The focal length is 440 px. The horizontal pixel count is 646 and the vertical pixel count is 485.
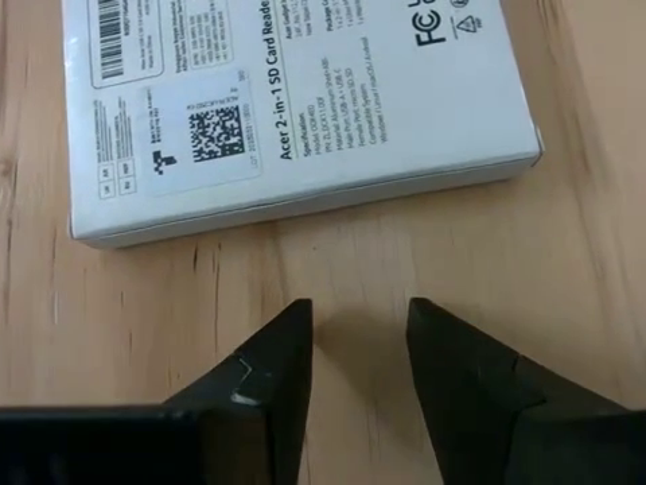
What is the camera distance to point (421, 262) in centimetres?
11.1

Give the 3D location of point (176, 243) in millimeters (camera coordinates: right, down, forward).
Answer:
(-40, 0, 119)

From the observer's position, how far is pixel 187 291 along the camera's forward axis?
0.116 meters

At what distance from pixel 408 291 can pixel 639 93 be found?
3.19 inches

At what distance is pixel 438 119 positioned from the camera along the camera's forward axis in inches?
3.97

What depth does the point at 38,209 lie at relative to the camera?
12.6 cm

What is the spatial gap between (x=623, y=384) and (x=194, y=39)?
0.133m

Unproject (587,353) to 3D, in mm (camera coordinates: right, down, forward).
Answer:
(63, 27, 102)

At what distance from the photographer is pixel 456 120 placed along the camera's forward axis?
10.0 cm

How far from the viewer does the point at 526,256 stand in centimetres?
10.8

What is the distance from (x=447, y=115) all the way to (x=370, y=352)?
0.196 ft

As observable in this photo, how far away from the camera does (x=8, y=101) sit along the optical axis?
0.134m

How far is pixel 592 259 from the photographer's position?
10.6 cm

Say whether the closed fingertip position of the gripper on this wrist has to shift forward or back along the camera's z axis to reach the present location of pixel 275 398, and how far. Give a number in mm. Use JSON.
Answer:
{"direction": "back", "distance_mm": 49}

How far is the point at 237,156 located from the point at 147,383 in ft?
0.206

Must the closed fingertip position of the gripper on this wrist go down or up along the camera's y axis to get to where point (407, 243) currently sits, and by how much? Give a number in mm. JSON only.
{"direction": "up", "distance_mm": 20}

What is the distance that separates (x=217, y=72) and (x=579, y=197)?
0.096m

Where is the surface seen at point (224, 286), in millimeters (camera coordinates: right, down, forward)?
(-26, 12, 115)

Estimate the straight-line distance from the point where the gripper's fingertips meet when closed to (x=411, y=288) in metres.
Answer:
0.014

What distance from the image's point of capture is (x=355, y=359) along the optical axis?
0.108 metres

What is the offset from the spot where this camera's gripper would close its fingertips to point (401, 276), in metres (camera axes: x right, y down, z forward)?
(0.008, -0.011, 0.001)

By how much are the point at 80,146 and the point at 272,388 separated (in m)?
0.082
